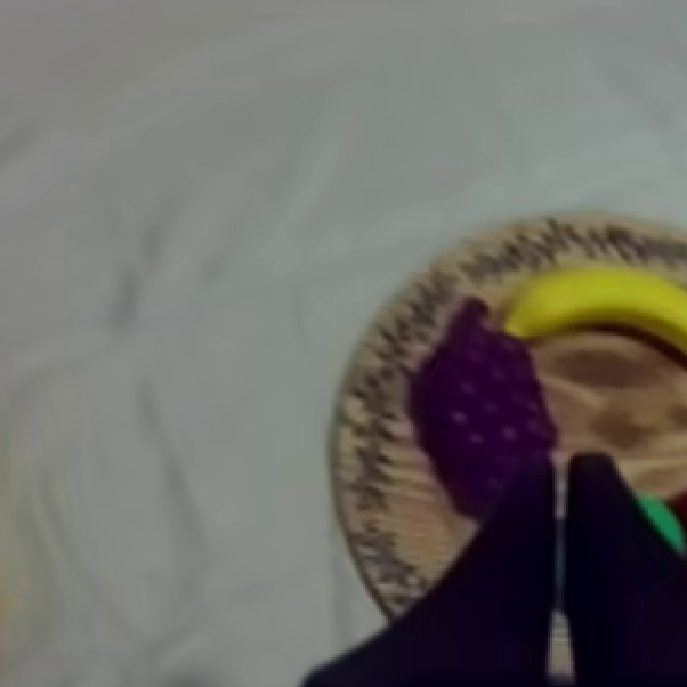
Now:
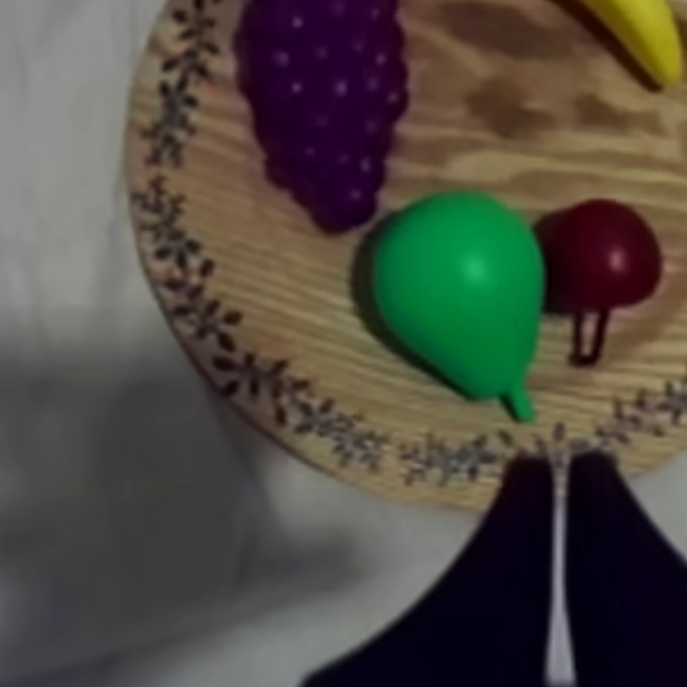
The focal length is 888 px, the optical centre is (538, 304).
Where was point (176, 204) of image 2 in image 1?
[388, 538]
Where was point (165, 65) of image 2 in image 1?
[355, 432]
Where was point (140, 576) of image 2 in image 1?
out of view
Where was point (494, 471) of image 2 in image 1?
out of view
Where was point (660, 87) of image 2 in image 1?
out of view
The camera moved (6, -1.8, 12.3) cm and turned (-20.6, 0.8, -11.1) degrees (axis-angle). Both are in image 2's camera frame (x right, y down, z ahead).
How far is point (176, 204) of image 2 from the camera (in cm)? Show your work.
Same point in image 1: (388, 538)
Lens distortion: too large to triangulate
Depth: about 35.2 cm
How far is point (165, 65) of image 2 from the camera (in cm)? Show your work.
Same point in image 1: (355, 432)
Lens distortion: too large to triangulate
Depth: about 35.5 cm
